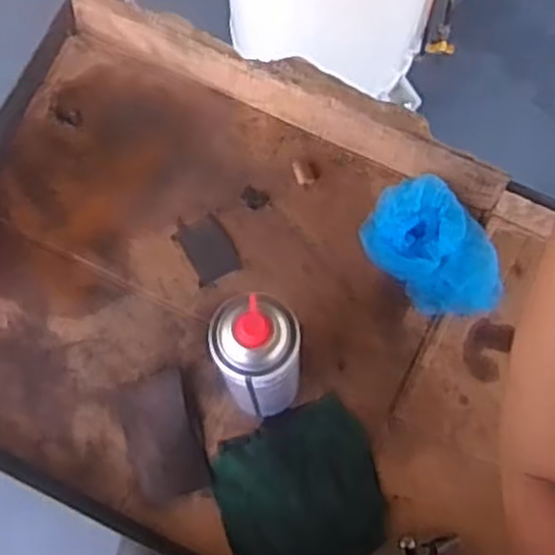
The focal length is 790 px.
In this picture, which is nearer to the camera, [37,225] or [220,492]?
[220,492]

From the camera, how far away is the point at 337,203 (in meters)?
0.797

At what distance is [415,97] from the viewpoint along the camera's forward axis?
1626mm

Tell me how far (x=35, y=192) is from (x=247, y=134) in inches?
8.92

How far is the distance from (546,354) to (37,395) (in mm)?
573

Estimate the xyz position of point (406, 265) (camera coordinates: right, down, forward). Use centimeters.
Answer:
(12.4, -1.2, 76.1)

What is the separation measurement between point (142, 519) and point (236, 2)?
108.5cm

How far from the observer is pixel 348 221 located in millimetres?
787

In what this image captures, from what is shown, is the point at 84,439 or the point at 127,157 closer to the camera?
the point at 84,439

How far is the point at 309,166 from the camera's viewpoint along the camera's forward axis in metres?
0.817

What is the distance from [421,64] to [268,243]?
3.246 feet

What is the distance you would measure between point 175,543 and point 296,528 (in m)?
0.110

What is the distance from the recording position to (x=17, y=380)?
762 mm

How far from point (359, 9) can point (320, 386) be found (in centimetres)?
85.2

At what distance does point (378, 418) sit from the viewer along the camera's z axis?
29.12 inches

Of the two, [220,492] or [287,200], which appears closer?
[220,492]

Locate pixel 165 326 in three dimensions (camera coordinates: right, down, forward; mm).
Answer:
(-109, 48, 771)

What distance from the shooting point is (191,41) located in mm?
801

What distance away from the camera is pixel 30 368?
765 millimetres

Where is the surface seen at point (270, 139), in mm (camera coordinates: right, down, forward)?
(-7, -143, 825)

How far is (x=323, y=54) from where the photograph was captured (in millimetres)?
1494
